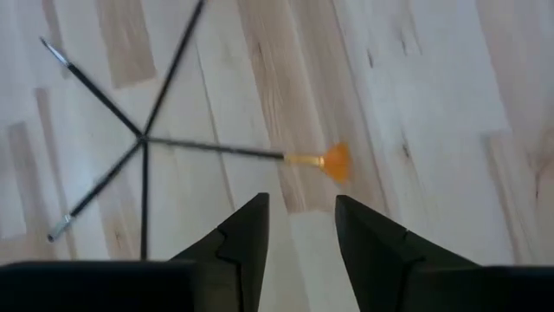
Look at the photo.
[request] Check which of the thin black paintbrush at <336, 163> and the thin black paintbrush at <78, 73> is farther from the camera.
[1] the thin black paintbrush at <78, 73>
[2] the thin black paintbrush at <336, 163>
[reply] 1
